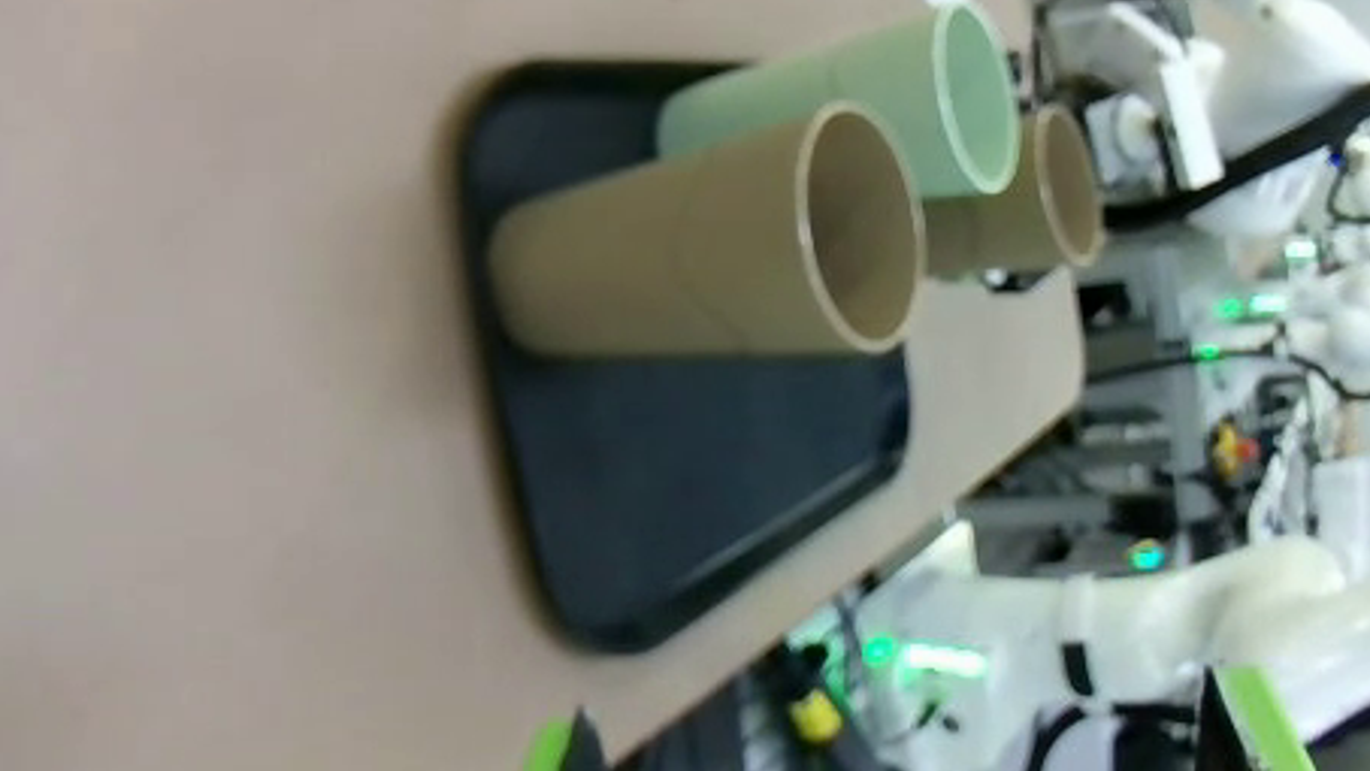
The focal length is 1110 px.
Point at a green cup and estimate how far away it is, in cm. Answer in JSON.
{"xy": [929, 74], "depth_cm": 44.7}
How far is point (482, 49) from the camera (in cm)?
44.2
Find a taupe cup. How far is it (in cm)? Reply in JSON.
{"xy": [769, 240], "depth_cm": 35.0}
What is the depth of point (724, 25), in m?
0.595
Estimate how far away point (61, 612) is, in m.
0.267
